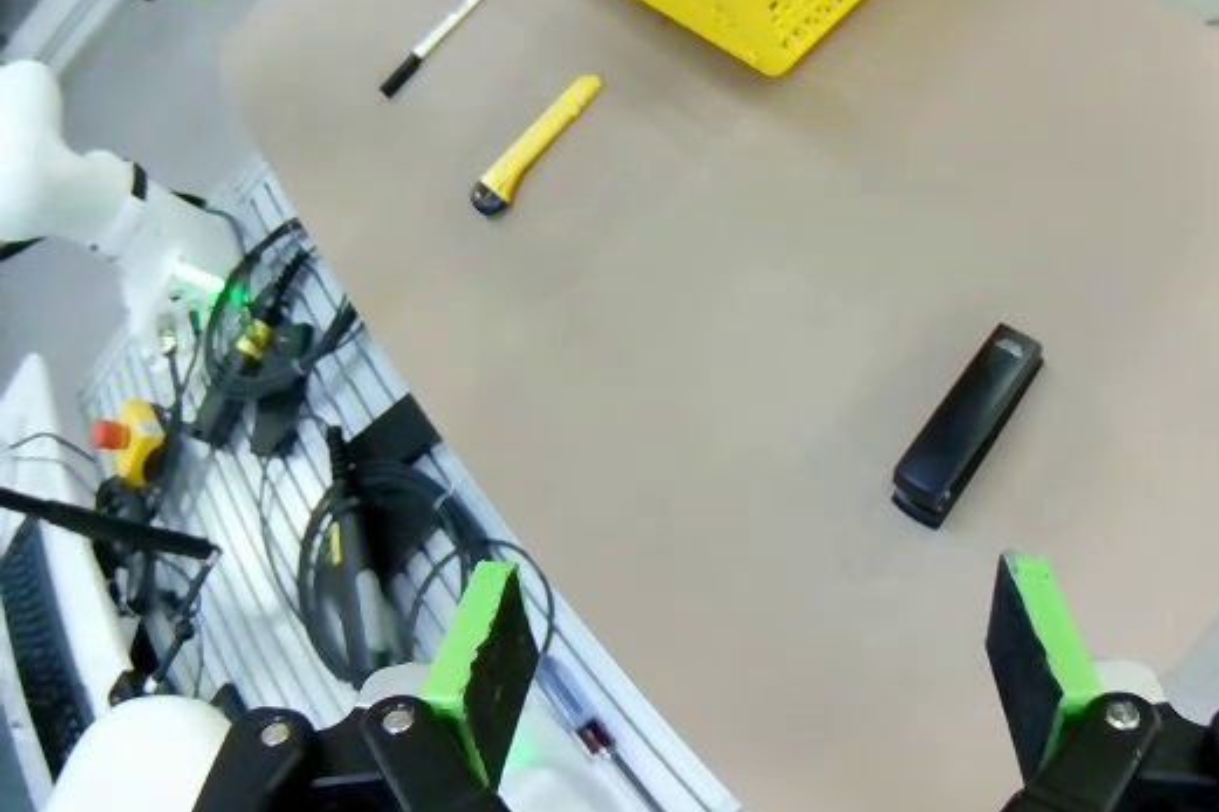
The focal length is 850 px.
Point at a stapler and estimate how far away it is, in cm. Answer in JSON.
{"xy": [965, 424], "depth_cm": 43.8}
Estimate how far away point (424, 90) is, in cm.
83.7
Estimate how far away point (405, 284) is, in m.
0.736
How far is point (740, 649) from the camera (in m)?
0.499
